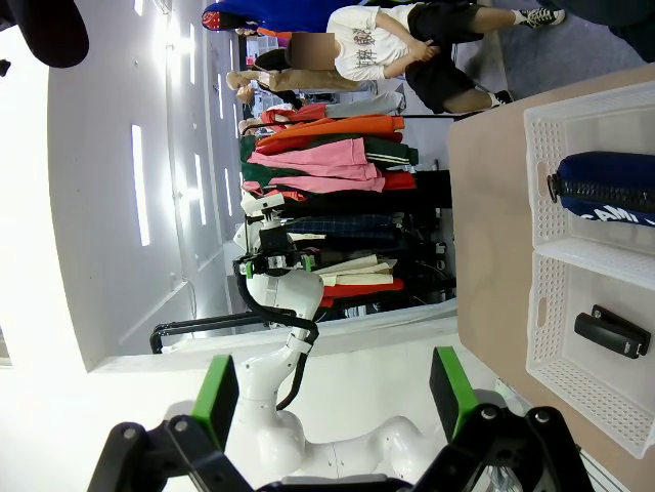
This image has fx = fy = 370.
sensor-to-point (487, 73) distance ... 1.95 metres
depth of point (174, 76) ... 4.10 metres
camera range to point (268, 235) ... 0.67 metres
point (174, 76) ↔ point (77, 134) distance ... 2.64 metres
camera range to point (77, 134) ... 1.94 metres
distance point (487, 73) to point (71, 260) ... 2.74 metres
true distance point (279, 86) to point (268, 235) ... 2.50 metres
